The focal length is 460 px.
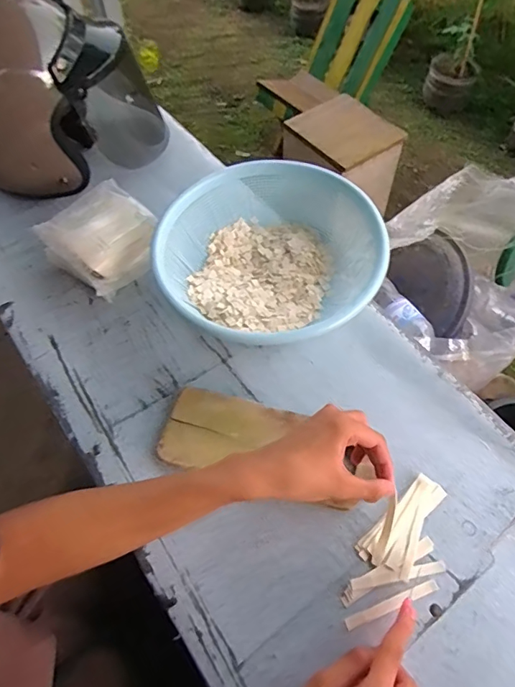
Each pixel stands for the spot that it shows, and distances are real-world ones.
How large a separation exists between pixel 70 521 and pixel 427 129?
259.6 centimetres

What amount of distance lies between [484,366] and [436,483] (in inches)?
11.48

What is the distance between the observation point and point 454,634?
1.372ft

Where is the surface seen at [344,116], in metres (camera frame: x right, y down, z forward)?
(0.289, -0.753, 1.524)

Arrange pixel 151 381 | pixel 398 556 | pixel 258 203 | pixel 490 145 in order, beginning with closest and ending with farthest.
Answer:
pixel 398 556 < pixel 151 381 < pixel 258 203 < pixel 490 145

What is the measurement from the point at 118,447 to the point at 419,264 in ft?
1.941

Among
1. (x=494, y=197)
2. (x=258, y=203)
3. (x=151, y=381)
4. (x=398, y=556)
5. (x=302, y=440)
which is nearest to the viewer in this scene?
(x=302, y=440)

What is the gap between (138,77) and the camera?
0.827 m

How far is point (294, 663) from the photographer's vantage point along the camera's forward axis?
416mm

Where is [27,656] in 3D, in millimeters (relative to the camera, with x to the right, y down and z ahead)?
(-168, 230, 348)

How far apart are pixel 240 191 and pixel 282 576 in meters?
0.486

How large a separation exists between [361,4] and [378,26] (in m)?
0.119

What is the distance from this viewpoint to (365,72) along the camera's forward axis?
189.8 cm

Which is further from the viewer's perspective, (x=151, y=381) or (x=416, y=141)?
(x=416, y=141)

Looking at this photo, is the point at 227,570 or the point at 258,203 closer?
the point at 227,570

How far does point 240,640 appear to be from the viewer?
0.428 meters

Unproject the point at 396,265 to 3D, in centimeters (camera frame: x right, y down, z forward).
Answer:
(26.2, -14.7, 86.3)

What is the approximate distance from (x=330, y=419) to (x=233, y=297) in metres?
0.247

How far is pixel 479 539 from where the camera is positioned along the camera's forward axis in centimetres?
46.4

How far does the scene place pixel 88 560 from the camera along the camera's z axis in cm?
40.1

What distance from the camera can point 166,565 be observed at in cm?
46.6

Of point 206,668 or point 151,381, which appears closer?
point 206,668

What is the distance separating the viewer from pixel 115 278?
23.48 inches
